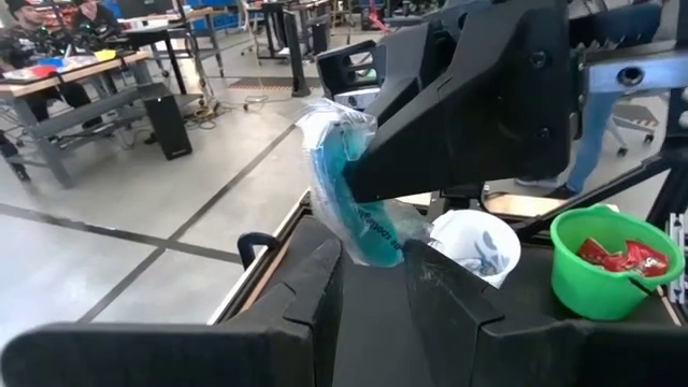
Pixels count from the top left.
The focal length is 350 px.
Operator: Which object has the greater depth, the spot at pixel (645, 20) or the spot at pixel (175, 48)?
Robot: The spot at pixel (175, 48)
Operator: distance camera the spot at pixel (126, 144)
Robot: 364.7 centimetres
Operator: What's the distance from my viewpoint to the spot at pixel (298, 228)?
Robot: 82.9 centimetres
